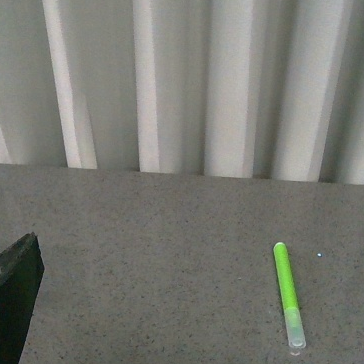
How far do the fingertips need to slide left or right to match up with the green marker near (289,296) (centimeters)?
Right by 12 centimeters
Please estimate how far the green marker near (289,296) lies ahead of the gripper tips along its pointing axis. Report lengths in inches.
8 inches
